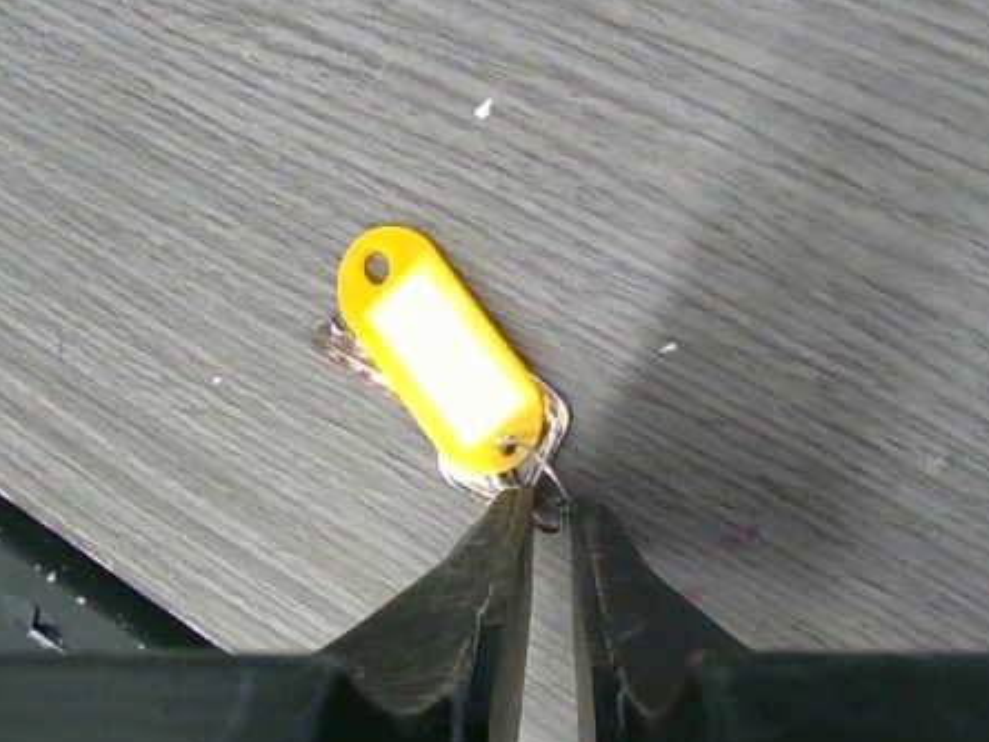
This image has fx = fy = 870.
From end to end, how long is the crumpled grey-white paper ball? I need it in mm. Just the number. not found
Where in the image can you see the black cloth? no black cloth in view
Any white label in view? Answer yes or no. yes
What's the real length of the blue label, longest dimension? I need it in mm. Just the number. not visible
